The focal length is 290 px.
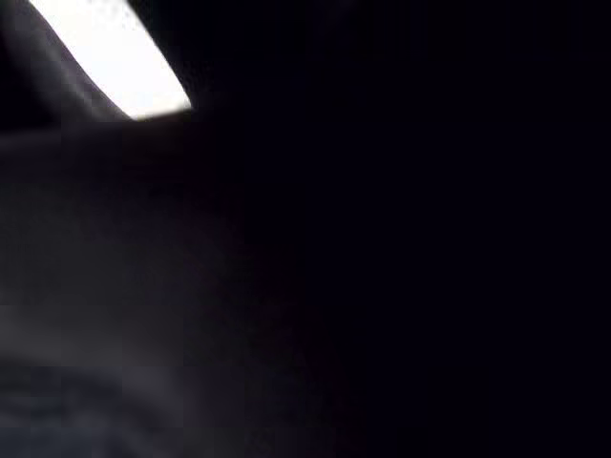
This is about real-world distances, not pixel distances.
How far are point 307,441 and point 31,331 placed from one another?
0.103 m

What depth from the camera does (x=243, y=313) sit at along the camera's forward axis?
0.244ft

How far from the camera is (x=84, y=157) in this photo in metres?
0.110

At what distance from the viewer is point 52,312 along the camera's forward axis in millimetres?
102

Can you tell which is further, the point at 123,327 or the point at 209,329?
the point at 123,327

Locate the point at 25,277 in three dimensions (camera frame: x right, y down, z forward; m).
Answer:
(-0.102, 0.014, 0.102)

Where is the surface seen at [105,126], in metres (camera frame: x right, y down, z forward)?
(-0.082, -0.045, 0.115)

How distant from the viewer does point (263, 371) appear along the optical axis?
74 mm

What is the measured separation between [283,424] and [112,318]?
0.242 feet

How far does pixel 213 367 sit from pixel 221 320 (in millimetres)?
12

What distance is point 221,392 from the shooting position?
0.072m

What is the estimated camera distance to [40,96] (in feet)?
0.353

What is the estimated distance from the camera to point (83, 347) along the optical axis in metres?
0.101

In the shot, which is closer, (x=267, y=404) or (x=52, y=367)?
(x=267, y=404)

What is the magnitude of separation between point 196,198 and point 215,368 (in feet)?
0.146

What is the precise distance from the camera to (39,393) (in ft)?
0.315

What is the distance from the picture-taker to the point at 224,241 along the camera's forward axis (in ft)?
0.251

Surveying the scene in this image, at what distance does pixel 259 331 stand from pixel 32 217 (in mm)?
99

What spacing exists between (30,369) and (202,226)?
91 millimetres

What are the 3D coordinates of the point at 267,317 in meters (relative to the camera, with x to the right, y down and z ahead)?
(-0.012, 0.020, 0.074)

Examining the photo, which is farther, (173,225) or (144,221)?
(144,221)
